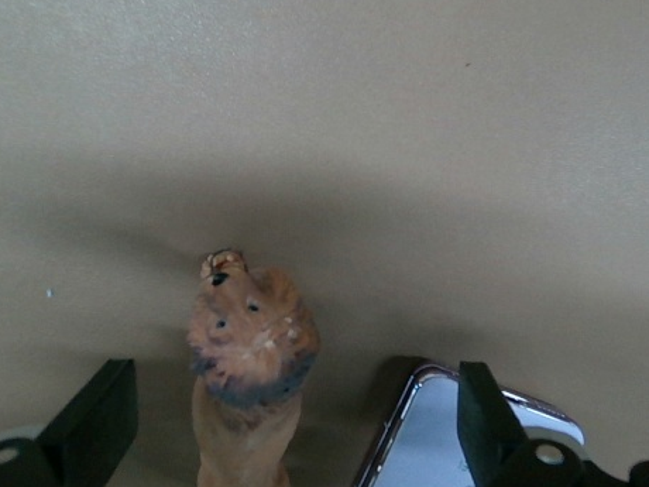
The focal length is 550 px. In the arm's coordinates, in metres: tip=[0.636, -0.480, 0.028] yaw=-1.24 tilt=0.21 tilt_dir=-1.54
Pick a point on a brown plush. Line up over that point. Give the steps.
Brown plush: at (251, 336)
Spot straight below the gripper: (298, 373)
Gap right in the image ≈ -0.014 m
Gap up in the image ≈ 0.024 m
Image right, in the arm's axes = (cos(yaw), sin(yaw)) = (cos(-1.24), sin(-1.24)) = (0.325, -0.946)
Image up, in the arm's axes = (-sin(yaw), cos(yaw)) = (0.946, 0.325)
Move = gap right · image right + gap up · image up = -0.014 · (0.325, -0.946) + 0.024 · (0.946, 0.325) = (0.018, 0.021) m
New position = tip + move = (0.636, -0.480) + (0.018, 0.021) = (0.654, -0.459) m
Length of the move = √(0.018² + 0.021²) = 0.028 m
Lined up to begin with (within 0.02 m)? 0.028 ≥ 0.02, so no
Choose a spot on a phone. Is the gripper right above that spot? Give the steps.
Phone: at (415, 460)
Spot straight below the gripper: (298, 373)
Gap right in the image ≈ 0.048 m
Gap up in the image ≈ -0.058 m
Image right, in the arm's axes = (cos(yaw), sin(yaw)) = (cos(-1.24), sin(-1.24)) = (0.325, -0.946)
Image up, in the arm's axes = (-sin(yaw), cos(yaw)) = (0.946, 0.325)
Move = gap right · image right + gap up · image up = 0.048 · (0.325, -0.946) + (-0.058) · (0.946, 0.325) = (-0.039, -0.064) m
New position = tip + move = (0.636, -0.480) + (-0.039, -0.064) = (0.597, -0.544) m
Length of the move = √((-0.039)² + (-0.064)²) = 0.075 m
Lined up (within 0.02 m)? 0.075 ≥ 0.02, so no
